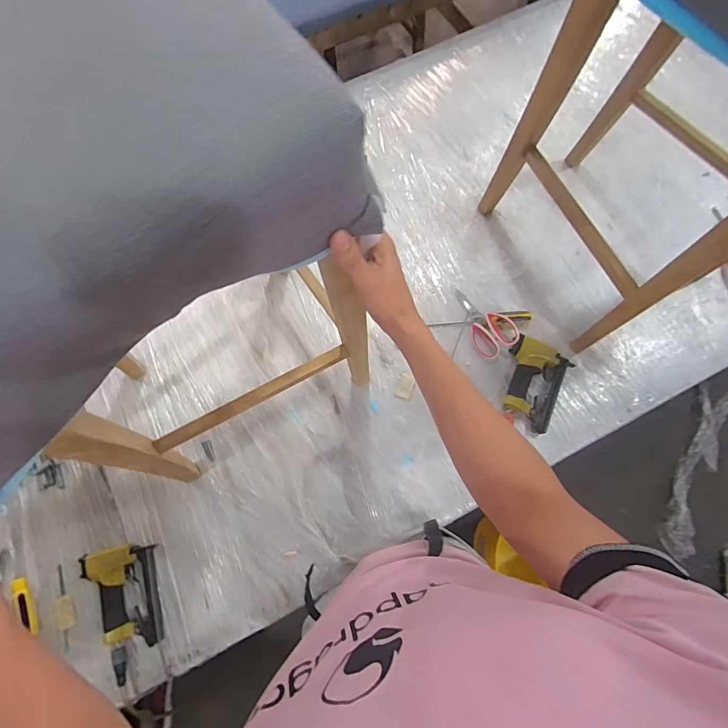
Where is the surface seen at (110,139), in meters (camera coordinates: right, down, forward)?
(-0.166, -0.147, 0.265)

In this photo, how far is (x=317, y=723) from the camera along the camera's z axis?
262 mm

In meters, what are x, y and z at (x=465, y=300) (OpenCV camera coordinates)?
(0.245, -0.155, 0.980)

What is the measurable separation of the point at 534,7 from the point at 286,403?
1.45 m

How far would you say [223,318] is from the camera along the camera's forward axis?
96.4 centimetres

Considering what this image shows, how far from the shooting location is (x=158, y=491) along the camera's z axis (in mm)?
868

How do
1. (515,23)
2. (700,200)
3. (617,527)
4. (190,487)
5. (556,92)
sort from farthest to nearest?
(617,527)
(515,23)
(700,200)
(190,487)
(556,92)

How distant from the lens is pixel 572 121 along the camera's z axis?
1.06m

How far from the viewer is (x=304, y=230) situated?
32.4 centimetres

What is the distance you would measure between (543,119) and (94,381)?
0.84m

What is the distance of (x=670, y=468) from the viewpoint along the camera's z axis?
136.5cm

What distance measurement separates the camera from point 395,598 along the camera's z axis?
0.38 metres

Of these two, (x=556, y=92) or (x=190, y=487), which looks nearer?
(x=556, y=92)

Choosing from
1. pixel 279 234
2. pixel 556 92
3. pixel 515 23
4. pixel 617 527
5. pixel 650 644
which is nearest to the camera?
pixel 650 644

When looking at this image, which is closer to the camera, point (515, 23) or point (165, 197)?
point (165, 197)

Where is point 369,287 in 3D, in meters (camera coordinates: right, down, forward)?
(0.005, -0.072, 0.379)

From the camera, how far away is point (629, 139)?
101.3 cm

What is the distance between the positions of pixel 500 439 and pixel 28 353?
39.4 centimetres

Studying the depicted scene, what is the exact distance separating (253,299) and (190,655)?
2.451 feet

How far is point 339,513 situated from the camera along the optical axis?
84.9 centimetres

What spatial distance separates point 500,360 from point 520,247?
0.31 metres

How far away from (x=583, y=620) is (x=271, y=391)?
21.41 inches

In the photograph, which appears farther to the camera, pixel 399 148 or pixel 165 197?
pixel 399 148
